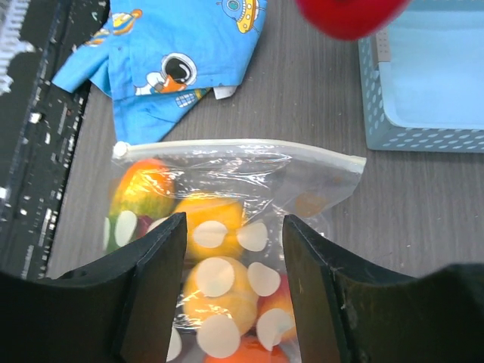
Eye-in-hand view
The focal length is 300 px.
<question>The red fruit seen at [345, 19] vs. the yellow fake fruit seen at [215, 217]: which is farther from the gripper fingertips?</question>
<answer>the red fruit</answer>
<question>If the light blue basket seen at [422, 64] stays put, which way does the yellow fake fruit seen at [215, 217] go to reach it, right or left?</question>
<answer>right</answer>
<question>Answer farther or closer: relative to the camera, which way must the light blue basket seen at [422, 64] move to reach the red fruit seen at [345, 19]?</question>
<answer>closer</answer>
